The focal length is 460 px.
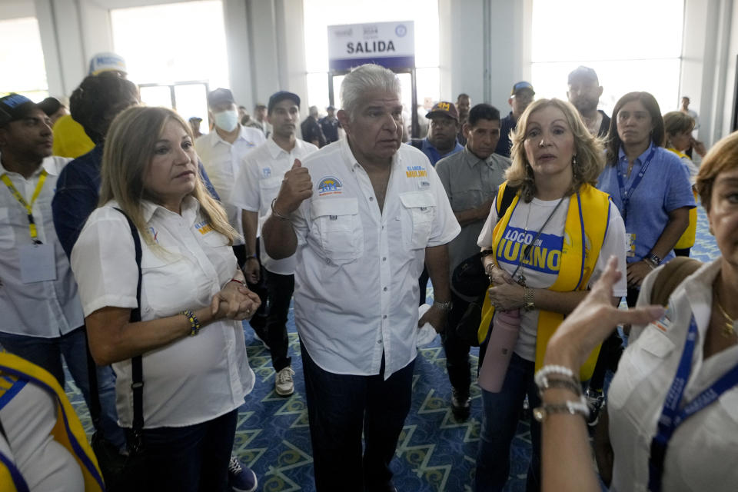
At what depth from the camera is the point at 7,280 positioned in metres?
2.06

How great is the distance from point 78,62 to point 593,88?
39.7ft

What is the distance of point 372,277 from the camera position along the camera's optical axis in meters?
1.69

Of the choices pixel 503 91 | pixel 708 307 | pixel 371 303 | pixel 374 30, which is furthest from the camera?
pixel 503 91

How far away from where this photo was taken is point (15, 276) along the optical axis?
2.06 m

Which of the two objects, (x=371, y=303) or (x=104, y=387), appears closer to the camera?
(x=371, y=303)

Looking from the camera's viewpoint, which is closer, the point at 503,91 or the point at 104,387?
the point at 104,387

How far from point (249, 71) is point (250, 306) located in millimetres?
10098

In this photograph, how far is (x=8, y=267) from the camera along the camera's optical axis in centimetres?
206

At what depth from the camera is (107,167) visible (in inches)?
54.0

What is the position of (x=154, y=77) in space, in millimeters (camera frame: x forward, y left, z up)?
(11883, 5491, 4328)

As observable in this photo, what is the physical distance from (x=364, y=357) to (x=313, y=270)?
37 cm

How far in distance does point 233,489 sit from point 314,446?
61 cm

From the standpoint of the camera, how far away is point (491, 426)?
5.55ft

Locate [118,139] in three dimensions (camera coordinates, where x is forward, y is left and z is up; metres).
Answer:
(1.37, 0.74, 0.31)

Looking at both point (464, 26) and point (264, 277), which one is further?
point (464, 26)

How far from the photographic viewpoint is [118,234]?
1.27 metres

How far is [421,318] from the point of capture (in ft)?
6.41

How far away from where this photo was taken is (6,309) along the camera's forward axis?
2033 millimetres

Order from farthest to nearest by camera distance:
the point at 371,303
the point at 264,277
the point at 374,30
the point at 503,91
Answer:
the point at 503,91 > the point at 374,30 > the point at 264,277 > the point at 371,303

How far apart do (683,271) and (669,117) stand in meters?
3.11

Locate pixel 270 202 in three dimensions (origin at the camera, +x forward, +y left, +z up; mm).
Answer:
(2992, 638, 280)

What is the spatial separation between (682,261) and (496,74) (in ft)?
31.4
